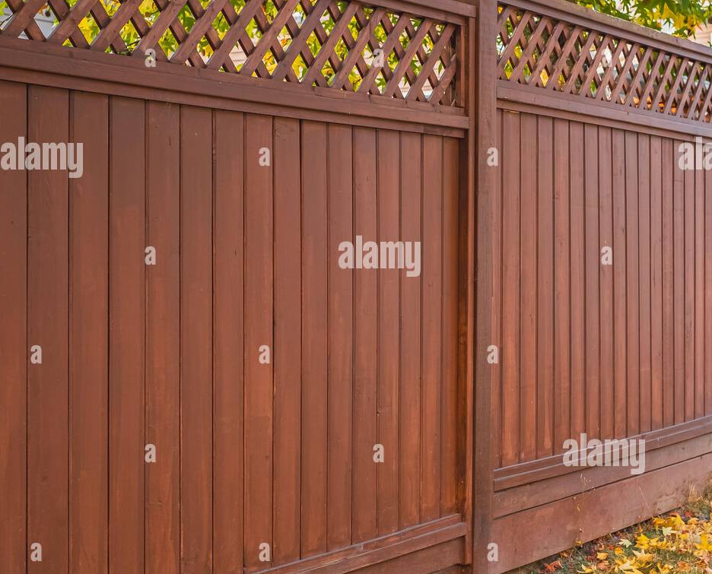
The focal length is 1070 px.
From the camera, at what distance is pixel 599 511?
17.9 feet

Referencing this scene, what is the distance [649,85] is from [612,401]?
1782mm

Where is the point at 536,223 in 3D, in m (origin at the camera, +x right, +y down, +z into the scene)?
(0.86, -0.30, 5.03)

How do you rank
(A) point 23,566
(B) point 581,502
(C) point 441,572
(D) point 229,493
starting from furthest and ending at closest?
(B) point 581,502, (C) point 441,572, (D) point 229,493, (A) point 23,566

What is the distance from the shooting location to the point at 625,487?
5.64 metres

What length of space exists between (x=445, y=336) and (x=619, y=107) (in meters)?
1.90

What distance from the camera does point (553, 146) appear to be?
5132 millimetres

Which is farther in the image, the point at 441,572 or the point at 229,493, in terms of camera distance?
the point at 441,572

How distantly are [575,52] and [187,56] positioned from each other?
8.64ft

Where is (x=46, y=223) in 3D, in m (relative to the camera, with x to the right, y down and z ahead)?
(-0.88, -0.18, 3.06)

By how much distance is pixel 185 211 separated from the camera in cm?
343

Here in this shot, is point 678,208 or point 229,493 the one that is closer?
point 229,493

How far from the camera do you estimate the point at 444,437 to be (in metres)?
4.50

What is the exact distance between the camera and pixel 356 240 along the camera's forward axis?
407 centimetres

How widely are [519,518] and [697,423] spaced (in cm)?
192

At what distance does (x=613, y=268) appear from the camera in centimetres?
557

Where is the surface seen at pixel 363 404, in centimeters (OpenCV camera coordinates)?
(3, 45, 410)

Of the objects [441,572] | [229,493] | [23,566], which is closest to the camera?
[23,566]

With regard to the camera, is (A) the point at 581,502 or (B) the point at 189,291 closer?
(B) the point at 189,291

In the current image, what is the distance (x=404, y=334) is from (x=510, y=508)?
1.10 m

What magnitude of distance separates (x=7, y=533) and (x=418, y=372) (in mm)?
1875

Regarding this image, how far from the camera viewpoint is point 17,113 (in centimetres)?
297

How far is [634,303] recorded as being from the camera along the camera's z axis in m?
5.74
